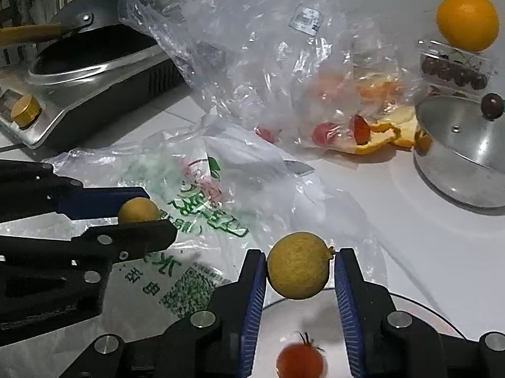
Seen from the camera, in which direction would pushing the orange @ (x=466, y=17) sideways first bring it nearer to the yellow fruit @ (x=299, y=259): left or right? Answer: left
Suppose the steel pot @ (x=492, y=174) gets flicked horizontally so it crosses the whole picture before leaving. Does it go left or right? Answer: left
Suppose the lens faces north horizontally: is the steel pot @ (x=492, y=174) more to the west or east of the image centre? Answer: east
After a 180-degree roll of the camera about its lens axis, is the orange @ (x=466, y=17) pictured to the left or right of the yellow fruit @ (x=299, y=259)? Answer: left
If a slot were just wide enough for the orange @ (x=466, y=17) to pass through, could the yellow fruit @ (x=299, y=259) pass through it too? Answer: yes
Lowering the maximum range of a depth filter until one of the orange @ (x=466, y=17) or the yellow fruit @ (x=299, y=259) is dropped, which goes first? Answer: the orange
